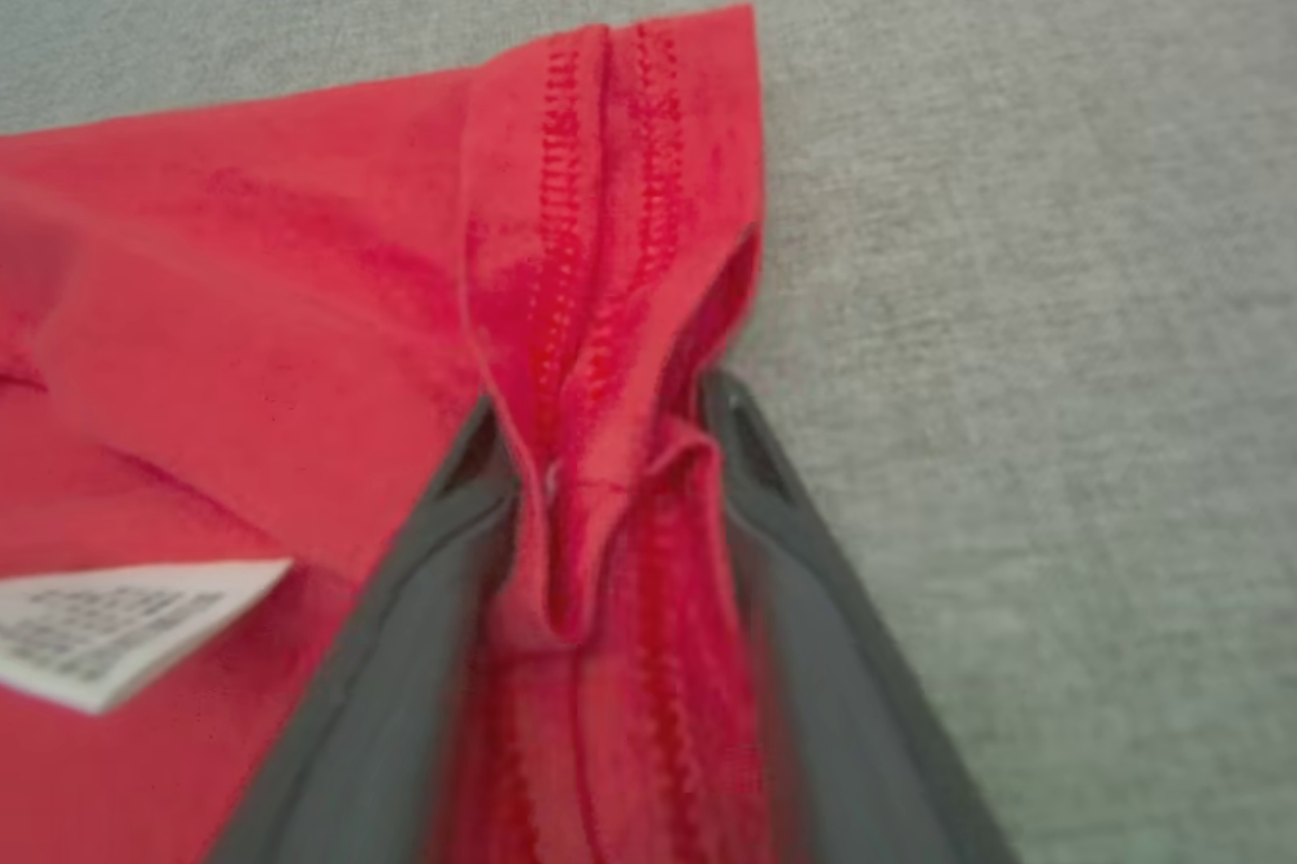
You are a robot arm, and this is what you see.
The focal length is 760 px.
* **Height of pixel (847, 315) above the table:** 0.0 cm
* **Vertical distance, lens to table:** 8.8 cm
